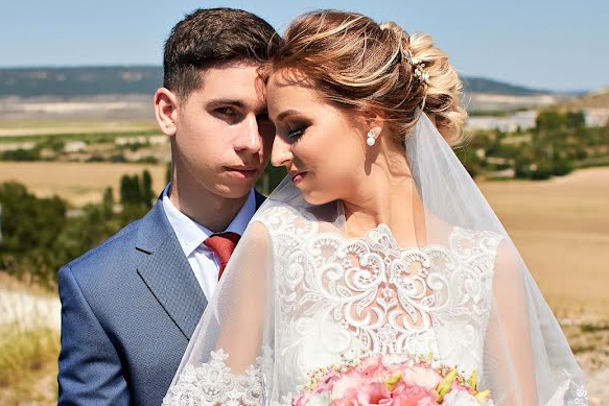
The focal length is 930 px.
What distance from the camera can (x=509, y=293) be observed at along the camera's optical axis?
2.74 m

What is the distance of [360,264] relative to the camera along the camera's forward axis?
2715mm

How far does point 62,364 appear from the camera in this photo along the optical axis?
287 cm

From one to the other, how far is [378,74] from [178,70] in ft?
2.39

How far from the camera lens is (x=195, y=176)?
3029mm

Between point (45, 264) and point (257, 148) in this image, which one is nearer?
point (257, 148)

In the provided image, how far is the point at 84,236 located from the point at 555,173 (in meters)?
52.6

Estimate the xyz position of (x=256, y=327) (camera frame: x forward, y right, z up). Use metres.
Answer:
(2.68, -0.14, -0.36)

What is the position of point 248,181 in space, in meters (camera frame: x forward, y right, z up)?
(2.98, -0.18, 0.07)

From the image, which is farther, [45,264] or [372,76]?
[45,264]

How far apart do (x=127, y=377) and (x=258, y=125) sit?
0.89m

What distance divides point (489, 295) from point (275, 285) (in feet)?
2.03

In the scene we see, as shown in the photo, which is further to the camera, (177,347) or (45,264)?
(45,264)

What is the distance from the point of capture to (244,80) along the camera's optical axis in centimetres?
294

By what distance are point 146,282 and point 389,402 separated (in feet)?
3.33

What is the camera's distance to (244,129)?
293cm

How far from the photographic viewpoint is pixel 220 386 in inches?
104

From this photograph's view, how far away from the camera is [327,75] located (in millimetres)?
2663

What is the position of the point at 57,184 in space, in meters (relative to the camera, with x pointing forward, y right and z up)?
(74.95, -20.09, 1.56)

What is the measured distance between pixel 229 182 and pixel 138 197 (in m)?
48.6

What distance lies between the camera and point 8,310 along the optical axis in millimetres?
11179
